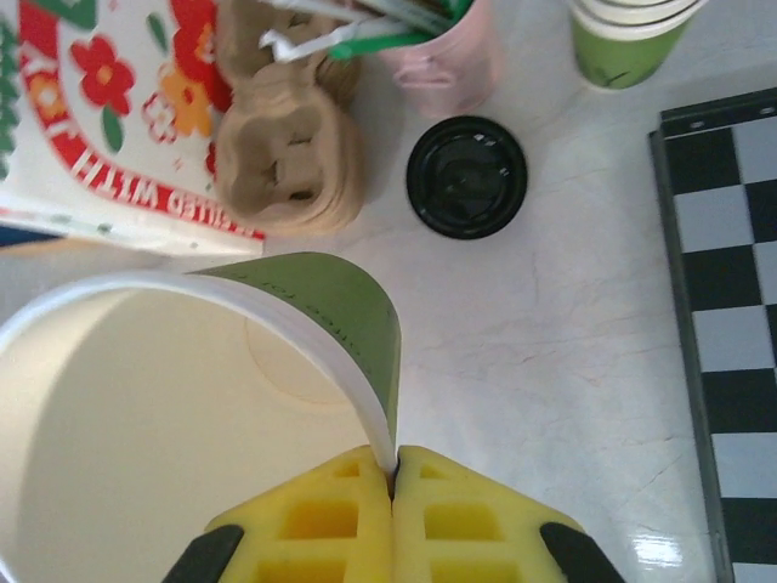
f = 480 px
Input: Sliding the loose black lid toward the lidless green paper cup? Push it right or left, as the camera sees it?
Output: left
Input: Which direction, left or right as seen by the camera, moves the loose black lid horizontally farther from the lidless green paper cup?
Output: right
Input: If depth keying removed only the more distant of the lidless green paper cup and the loose black lid, would the loose black lid disappear from the picture?
Output: yes
